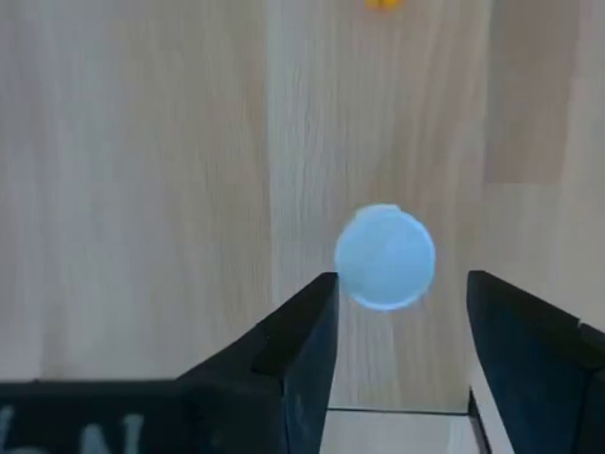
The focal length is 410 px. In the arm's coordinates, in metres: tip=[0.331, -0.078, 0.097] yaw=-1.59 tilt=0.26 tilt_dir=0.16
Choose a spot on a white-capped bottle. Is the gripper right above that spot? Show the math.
White-capped bottle: at (386, 257)
Going straight down, the gripper lands at: (402, 293)
Offset right in the image: about -0.005 m
Offset up in the image: about 0.010 m
Image right, in the arm's axes = (cos(yaw), sin(yaw)) = (cos(-1.59), sin(-1.59)) = (-0.019, -1.000)
Image up, in the arm's axes = (-sin(yaw), cos(yaw)) = (1.000, -0.019)
Move = offset right * image right + offset up * image up = -0.005 * (-0.019, -1.000) + 0.010 * (1.000, -0.019) = (0.010, 0.005) m
New position = tip + move = (0.331, -0.078) + (0.010, 0.005) = (0.341, -0.073) m
Length of the move = sqrt(0.010^2 + 0.005^2) = 0.011 m
Lined up (within 0.02 m)? 0.011 < 0.02, so yes
